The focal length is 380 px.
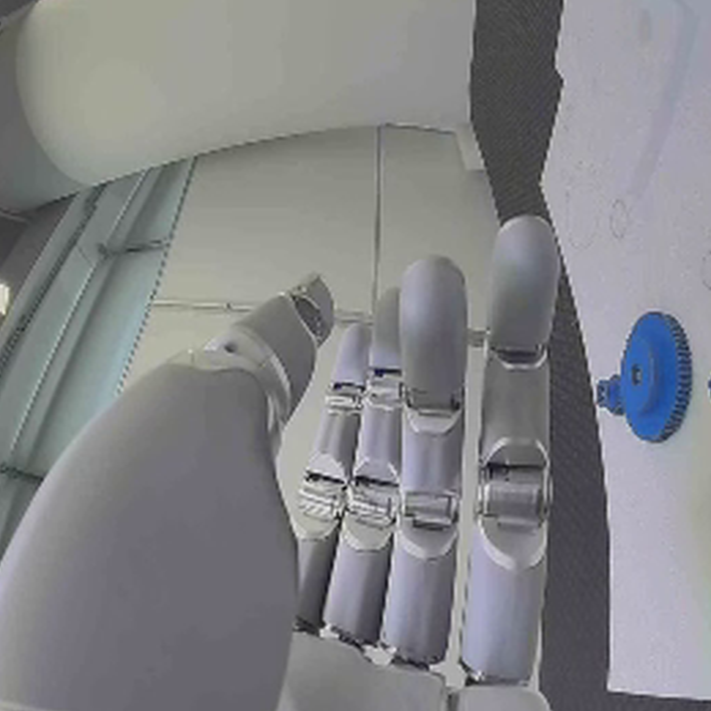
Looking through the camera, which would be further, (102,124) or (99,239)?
(99,239)

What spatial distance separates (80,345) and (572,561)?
1.97 metres

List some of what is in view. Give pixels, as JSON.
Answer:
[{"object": "gear", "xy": [654, 373]}]

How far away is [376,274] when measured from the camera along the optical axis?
1.31 metres

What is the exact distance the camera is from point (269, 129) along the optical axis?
1170mm

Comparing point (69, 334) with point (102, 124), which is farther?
point (69, 334)

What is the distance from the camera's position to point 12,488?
3.892ft

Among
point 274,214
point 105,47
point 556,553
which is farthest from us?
point 274,214

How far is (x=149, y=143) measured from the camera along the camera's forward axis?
46.52 inches

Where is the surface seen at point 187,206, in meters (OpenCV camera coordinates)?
(-0.749, -0.580, 1.562)

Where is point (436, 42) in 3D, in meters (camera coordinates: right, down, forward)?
(0.268, -0.709, 0.955)

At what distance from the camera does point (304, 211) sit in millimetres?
1466

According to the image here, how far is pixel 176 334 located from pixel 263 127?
68.9 cm

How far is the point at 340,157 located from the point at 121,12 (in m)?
0.98

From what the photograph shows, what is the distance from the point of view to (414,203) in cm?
143.2

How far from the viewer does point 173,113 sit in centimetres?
110.5

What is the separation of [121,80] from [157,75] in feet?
0.49

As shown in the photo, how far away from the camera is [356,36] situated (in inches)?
37.69
